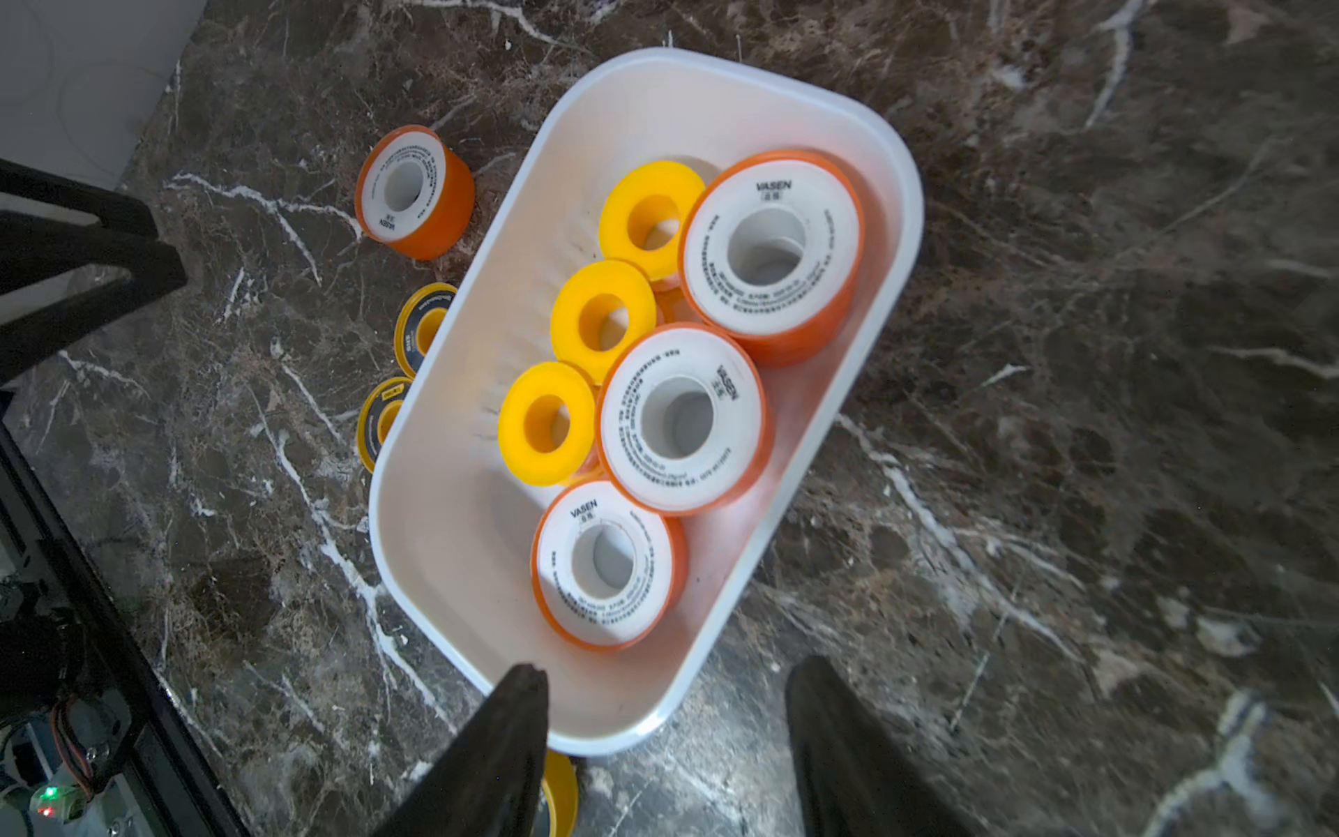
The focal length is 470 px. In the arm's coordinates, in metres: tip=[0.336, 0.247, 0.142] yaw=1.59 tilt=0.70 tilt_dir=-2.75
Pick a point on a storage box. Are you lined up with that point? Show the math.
Storage box: at (465, 521)
Where the gripper would land if it went straight down: (727, 614)
Gap right in the picture ~ -0.146 m
Gap up in the picture ~ 0.026 m
Picture right, in the arm's axes = (cos(yaw), sin(yaw)) = (cos(1.59), sin(1.59)) = (-0.019, 1.000)
Picture up, in the arm's axes = (-sin(yaw), cos(yaw)) = (-1.000, -0.019)
Move = gap right * picture right + gap up * picture up = -0.146 * (-0.019, 1.000) + 0.026 * (-1.000, -0.019) = (-0.023, -0.146) m
New position = tip + move = (0.336, 0.247) + (-0.023, -0.146) = (0.313, 0.101) m
Length of the move = sqrt((-0.023)**2 + (-0.146)**2) = 0.148 m
Lined up (within 0.02 m)? 0.148 >= 0.02, so no
